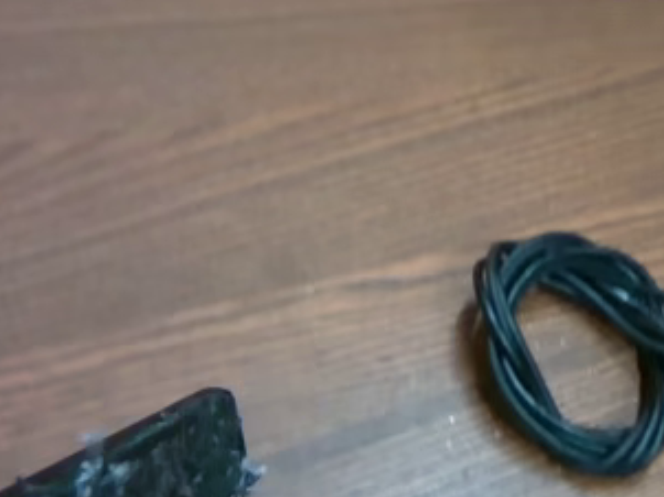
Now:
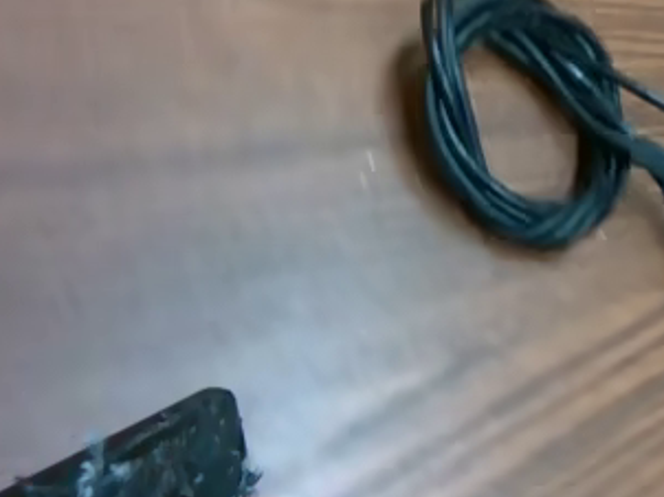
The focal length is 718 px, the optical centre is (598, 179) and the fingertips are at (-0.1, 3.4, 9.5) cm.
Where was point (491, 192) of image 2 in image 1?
[563, 432]
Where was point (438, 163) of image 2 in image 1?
[511, 415]
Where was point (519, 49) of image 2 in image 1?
[568, 286]
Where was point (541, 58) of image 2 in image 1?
[589, 290]
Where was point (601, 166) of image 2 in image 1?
[661, 379]
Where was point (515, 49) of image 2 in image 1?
[564, 287]
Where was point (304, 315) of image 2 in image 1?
out of view
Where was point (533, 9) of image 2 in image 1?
[574, 251]
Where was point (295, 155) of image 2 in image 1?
[385, 430]
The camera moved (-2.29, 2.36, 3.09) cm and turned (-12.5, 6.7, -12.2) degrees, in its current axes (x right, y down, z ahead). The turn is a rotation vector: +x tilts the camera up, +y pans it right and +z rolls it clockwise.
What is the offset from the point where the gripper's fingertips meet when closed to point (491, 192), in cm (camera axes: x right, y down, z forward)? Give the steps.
In image 1: (563, 432)
Lens distortion: small
With the camera's turn undone = (563, 432) rotated by (12.5, -6.7, 12.2) degrees = (447, 248)
Shift in y = 248 - 192 = 56 px
Pixels from centre = 248 - 179 = 69 px
Depth = (focal length * move down - pixels from centre * move ahead) / shift = (718 * 2.36 - 69 * 3.09) / 56 = (1694.48 - 213.21) / 56 = 1481.27 / 56 = 26.5 cm
Right of the camera = (x - centre x) * depth / focal length = (491 - 598) * 26.5 / 718 = -3.9 cm
Down from the camera = (y - centre y) * depth / focal length = (192 - 179) * 26.5 / 718 = 0.5 cm
Offset = (right, down, depth) - fingertips = (-3.9, 0.5, 26.5) - (-0.1, 3.4, 9.5) = (-3.8, -2.9, 17.0) cm
Would the fingertips close on that exact spot? no
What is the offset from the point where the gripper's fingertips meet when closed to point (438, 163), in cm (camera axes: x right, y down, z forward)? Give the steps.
In image 1: (511, 415)
Lens distortion: small
With the camera's turn undone = (511, 415) rotated by (12.5, -6.7, 12.2) degrees = (399, 223)
Shift in y = 223 - 163 = 60 px
Pixels from centre = 223 - 179 = 44 px
Depth = (focal length * move down - pixels from centre * move ahead) / shift = (718 * 2.36 - 44 * 3.09) / 60 = (1694.48 - 135.96) / 60 = 1558.52 / 60 = 26.0 cm
Right of the camera = (x - centre x) * depth / focal length = (438 - 598) * 26.0 / 718 = -5.8 cm
Down from the camera = (y - centre y) * depth / focal length = (163 - 179) * 26.0 / 718 = -0.6 cm
Offset = (right, down, depth) - fingertips = (-5.8, -0.6, 26.0) - (-0.1, 3.4, 9.5) = (-5.7, -4.0, 16.5) cm
Would the fingertips close on that exact spot? no
